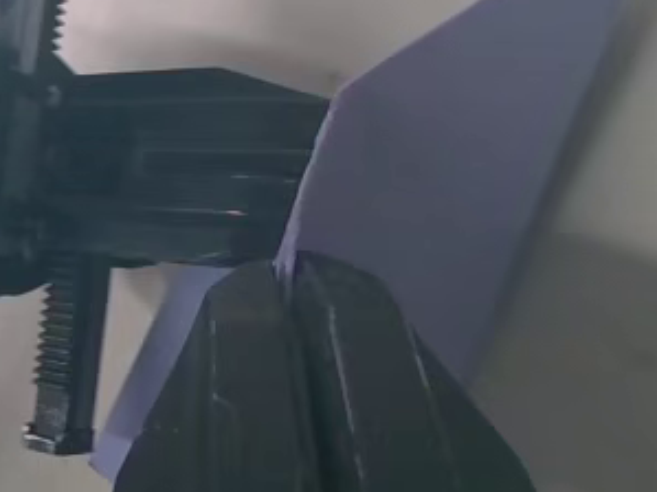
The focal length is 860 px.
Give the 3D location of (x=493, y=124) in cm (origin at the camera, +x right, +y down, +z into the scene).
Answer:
(2.1, -1.5, 11.2)

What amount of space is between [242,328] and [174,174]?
0.262ft

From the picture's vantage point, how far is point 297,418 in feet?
0.22

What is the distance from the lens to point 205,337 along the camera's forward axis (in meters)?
0.07

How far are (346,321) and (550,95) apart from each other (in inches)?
2.08

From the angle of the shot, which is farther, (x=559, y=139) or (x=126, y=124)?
(x=126, y=124)

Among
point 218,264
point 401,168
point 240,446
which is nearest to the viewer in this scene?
point 240,446

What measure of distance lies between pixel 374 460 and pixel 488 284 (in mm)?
60

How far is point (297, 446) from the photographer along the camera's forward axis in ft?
0.21

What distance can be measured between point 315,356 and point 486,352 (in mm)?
54

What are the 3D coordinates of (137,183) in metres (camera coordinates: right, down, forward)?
(-0.035, -0.011, 0.154)

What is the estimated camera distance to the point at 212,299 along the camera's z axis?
8.1 centimetres

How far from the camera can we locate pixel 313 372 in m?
0.07

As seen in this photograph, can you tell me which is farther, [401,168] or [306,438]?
[401,168]

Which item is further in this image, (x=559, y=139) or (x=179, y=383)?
(x=559, y=139)

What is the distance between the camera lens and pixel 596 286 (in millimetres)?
115

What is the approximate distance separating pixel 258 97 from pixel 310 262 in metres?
0.06

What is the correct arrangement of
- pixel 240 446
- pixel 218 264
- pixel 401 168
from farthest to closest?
pixel 218 264 > pixel 401 168 > pixel 240 446

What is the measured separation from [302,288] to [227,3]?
0.454ft

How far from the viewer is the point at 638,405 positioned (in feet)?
0.36

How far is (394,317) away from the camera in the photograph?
0.08 metres

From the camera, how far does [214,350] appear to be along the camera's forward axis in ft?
0.24

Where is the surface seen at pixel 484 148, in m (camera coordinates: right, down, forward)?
(0.020, -0.013, 0.113)
